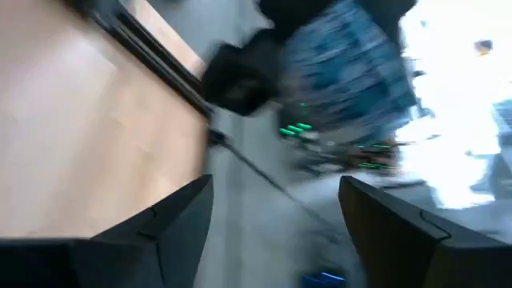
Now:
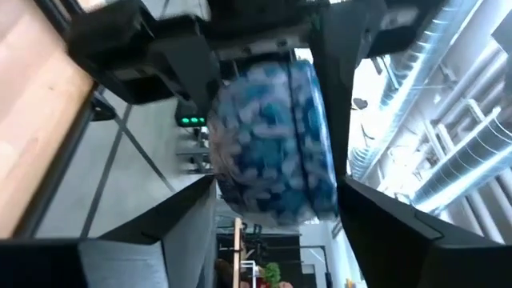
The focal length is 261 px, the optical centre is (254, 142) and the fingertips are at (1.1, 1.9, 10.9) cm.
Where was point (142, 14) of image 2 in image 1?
[231, 50]
